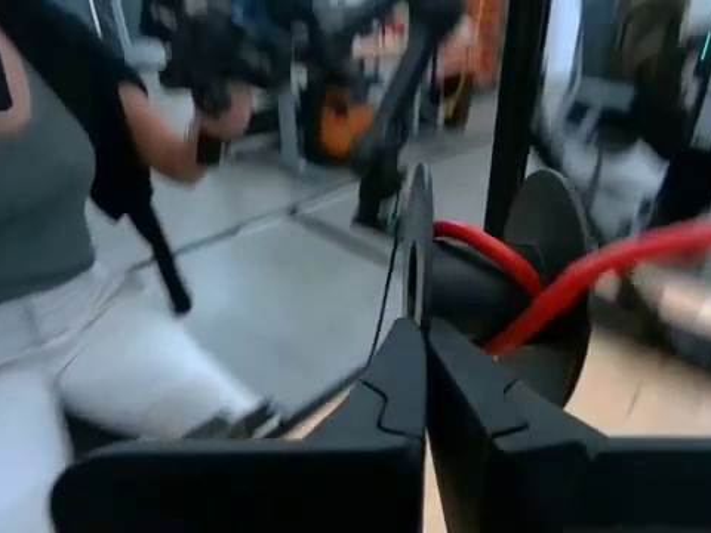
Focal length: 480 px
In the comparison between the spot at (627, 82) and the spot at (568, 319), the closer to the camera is the spot at (568, 319).
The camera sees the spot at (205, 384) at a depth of seventy centimetres.
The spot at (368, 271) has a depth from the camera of two hundred twenty-six centimetres.
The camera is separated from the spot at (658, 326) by fifty-two centimetres.
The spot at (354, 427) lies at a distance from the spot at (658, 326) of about fifty-seven centimetres.
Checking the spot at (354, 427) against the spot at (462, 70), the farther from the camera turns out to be the spot at (462, 70).
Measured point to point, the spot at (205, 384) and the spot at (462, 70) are three hundred seventy-nine centimetres apart.
